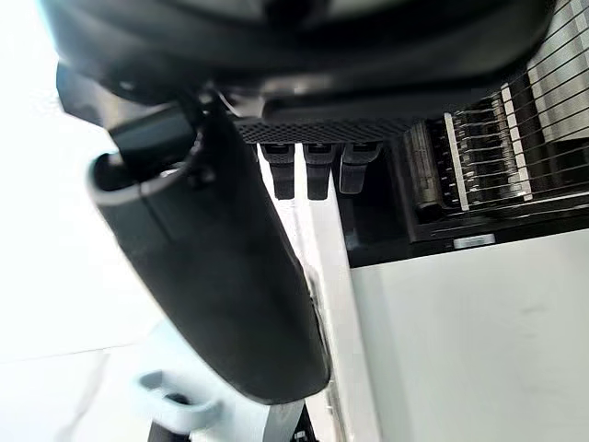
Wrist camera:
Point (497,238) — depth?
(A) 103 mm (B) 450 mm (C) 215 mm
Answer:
B
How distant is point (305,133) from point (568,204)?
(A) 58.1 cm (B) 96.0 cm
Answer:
A
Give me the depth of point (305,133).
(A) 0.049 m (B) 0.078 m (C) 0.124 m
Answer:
B
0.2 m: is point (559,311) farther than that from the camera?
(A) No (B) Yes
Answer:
B
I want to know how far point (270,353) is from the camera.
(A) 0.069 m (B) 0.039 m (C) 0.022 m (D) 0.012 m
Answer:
A
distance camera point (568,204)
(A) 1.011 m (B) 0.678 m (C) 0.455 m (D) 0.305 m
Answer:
C
